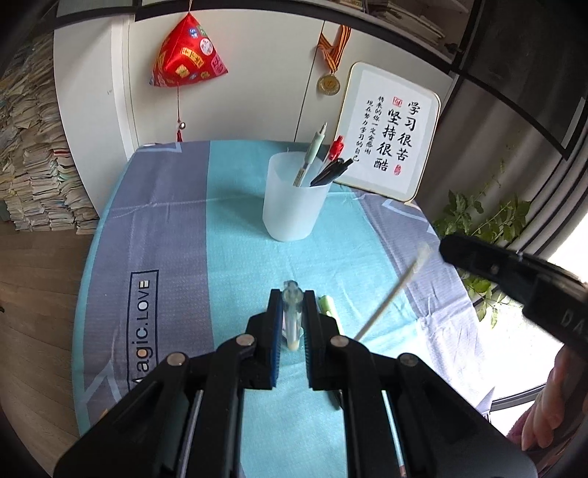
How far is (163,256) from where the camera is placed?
0.244m

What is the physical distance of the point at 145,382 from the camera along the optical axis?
0.166 ft

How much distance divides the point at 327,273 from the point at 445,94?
32.78 inches

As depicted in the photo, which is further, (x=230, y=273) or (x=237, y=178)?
(x=237, y=178)

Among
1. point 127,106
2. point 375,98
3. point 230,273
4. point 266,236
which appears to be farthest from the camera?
point 127,106

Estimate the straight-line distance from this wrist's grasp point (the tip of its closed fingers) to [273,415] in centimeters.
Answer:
13.8

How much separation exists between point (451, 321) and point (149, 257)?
429 mm

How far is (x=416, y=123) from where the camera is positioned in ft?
1.120

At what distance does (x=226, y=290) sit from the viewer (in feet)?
0.785

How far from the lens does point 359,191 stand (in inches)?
15.79

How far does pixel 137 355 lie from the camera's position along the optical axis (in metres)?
0.167

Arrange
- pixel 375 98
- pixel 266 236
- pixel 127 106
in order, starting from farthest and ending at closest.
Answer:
pixel 127 106
pixel 375 98
pixel 266 236

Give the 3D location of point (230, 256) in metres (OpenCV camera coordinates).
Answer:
(-0.080, 0.019, 0.268)

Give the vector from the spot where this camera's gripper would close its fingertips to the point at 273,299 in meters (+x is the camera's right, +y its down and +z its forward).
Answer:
(-0.011, -0.005, -0.019)

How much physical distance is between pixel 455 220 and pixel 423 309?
396 millimetres

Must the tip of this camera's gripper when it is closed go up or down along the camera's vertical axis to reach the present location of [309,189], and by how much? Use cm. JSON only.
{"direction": "up", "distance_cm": 8.7}

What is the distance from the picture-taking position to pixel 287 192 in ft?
0.758

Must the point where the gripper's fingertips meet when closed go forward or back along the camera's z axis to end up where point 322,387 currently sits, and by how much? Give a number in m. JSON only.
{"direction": "back", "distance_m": 0.063}

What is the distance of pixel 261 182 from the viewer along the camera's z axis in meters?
0.362

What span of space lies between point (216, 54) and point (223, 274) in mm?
507

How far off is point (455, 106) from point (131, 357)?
3.705 ft

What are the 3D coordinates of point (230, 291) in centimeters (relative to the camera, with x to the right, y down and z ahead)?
(-7.2, 5.7, 24.0)

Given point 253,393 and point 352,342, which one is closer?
point 352,342

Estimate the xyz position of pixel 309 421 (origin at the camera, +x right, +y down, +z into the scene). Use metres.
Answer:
(0.014, 0.176, 0.168)

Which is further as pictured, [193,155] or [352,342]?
[193,155]

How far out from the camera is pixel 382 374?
0.215ft

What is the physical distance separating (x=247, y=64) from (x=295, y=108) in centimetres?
20.0
